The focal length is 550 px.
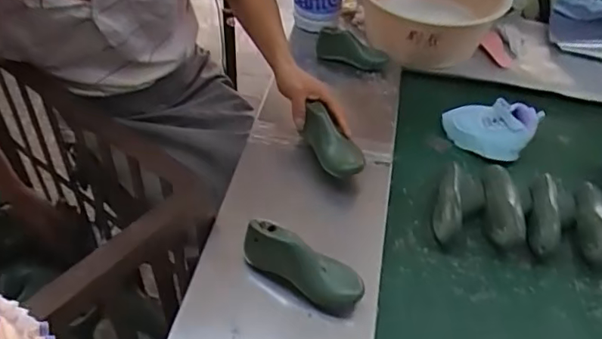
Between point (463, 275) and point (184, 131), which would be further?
point (184, 131)

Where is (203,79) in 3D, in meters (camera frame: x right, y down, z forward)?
(-0.202, -0.186, 1.134)

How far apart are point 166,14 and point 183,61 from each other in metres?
0.089

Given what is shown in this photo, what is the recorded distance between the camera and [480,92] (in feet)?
3.345

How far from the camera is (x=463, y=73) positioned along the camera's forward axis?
106.9cm

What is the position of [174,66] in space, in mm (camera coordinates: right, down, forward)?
(-237, -193, 1020)

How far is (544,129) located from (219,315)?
67.0 cm

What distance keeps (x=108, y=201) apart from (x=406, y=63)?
667 mm

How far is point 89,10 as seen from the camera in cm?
88.5

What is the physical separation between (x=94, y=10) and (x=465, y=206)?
2.202 ft

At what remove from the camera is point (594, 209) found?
82.4cm

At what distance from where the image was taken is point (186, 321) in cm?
68.3

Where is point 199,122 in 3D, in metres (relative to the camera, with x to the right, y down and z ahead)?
(-0.195, -0.091, 1.047)

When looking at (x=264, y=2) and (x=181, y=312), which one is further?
(x=264, y=2)

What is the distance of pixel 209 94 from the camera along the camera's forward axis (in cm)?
107.2

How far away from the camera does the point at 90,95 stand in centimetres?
99.3

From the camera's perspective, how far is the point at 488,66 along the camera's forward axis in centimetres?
108.7

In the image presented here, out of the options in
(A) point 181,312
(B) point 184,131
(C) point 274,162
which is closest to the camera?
(A) point 181,312

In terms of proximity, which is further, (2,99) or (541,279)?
(2,99)

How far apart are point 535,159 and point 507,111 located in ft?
0.333

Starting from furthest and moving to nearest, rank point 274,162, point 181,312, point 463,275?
point 274,162 → point 463,275 → point 181,312

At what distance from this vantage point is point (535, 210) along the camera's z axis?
0.826 m

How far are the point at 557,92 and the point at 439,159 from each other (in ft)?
0.937
